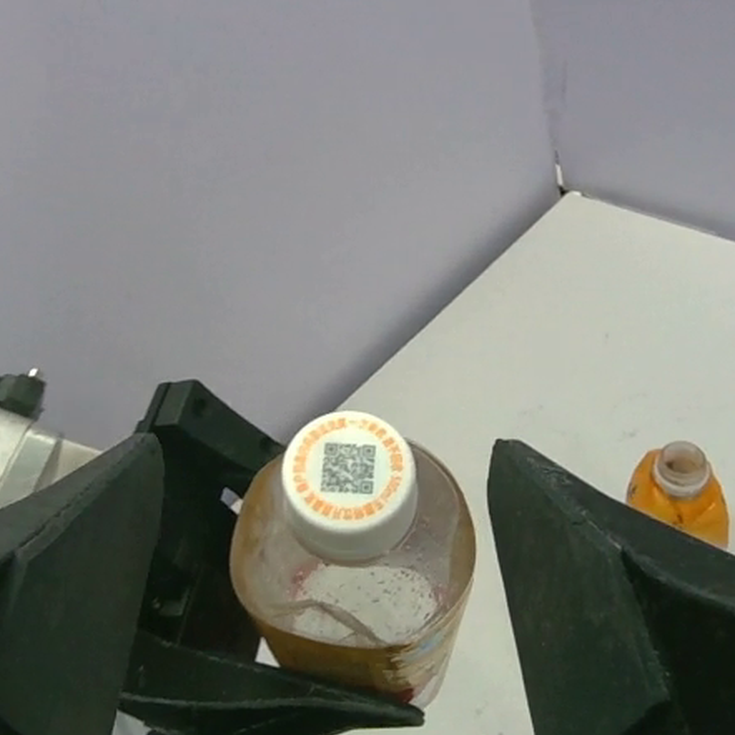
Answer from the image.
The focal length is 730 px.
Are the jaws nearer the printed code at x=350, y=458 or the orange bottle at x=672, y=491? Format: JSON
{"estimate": "printed code"}
